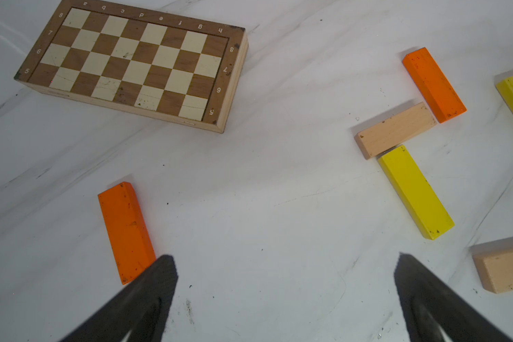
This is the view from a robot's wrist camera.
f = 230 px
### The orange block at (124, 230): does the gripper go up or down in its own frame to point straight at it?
down

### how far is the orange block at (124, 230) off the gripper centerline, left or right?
left by 6.3 inches

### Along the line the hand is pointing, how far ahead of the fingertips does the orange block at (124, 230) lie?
around 4.1 inches

